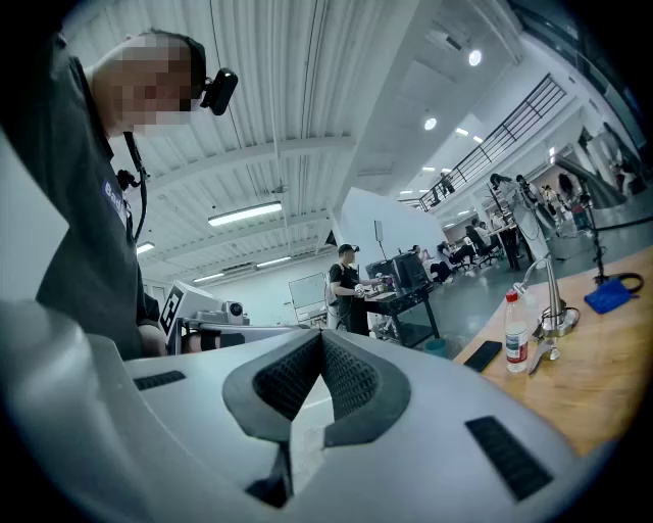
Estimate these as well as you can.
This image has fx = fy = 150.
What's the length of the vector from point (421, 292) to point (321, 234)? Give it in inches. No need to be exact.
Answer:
138 in.
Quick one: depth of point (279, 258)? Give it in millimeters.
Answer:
4877 mm.
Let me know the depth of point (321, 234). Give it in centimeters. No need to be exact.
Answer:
460 cm.
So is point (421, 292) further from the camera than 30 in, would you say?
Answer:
Yes.
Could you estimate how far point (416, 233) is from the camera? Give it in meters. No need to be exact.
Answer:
3.98 m.
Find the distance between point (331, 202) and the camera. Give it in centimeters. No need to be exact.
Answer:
318 cm.
